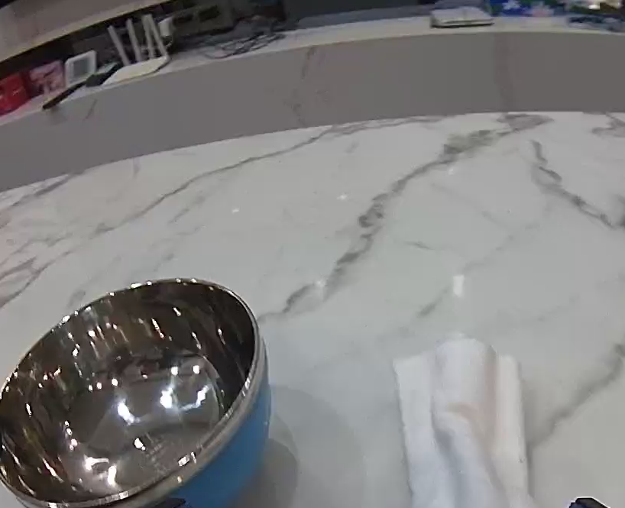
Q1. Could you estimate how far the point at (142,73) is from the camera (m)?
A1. ~1.635 metres

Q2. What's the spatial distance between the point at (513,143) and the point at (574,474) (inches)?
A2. ~14.3 inches

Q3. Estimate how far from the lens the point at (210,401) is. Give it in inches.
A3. ~10.2 inches

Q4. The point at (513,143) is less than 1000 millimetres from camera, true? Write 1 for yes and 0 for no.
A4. 1

